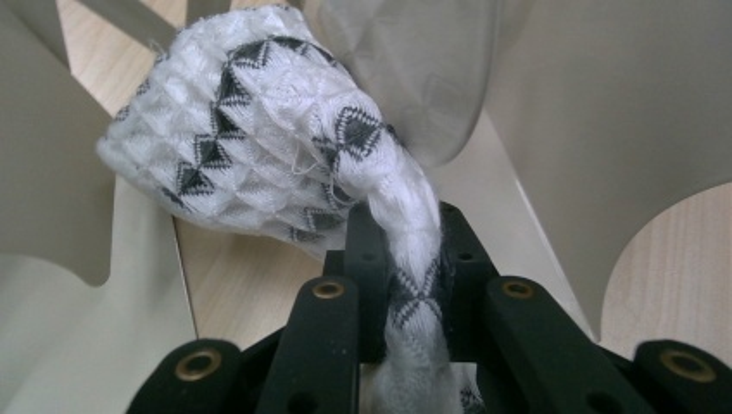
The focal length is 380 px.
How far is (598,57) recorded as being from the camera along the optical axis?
0.403 feet

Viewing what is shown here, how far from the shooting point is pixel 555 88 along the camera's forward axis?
0.144 metres

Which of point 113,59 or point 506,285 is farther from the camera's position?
point 113,59

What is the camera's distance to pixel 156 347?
145mm

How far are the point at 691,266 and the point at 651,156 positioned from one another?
8.0 centimetres

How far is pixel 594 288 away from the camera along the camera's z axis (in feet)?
0.467

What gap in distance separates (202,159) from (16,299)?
126 millimetres

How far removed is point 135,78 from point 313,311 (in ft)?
0.675

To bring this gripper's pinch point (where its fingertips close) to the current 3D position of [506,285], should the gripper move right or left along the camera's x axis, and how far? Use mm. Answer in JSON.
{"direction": "right", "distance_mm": 19}

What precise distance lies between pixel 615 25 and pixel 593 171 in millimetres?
48

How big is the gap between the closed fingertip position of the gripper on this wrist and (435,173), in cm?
7.1

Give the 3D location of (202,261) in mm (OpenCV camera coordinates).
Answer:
(-70, 23, 161)

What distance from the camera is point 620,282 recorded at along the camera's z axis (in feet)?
0.502

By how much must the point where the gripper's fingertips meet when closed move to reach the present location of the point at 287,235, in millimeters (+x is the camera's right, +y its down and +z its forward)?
(-35, 2, 7)

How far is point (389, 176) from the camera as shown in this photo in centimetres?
8.9

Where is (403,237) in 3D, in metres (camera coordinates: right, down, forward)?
(0.008, 0.007, 0.085)

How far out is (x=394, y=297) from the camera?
0.081m

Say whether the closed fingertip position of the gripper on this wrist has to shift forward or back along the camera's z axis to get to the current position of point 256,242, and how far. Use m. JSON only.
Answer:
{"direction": "forward", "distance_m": 0.050}

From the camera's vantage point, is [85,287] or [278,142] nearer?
[278,142]

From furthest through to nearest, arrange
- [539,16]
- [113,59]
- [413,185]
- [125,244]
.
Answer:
[113,59]
[125,244]
[539,16]
[413,185]

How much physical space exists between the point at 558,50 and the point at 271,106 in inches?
4.37

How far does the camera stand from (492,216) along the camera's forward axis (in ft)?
0.546

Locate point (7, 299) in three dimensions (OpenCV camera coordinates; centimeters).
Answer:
(-14.8, 3.8, 15.4)

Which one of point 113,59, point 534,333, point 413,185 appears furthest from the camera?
point 113,59

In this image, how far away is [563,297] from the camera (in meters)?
0.150

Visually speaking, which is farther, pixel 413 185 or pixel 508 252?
pixel 508 252

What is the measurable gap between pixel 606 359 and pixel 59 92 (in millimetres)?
179
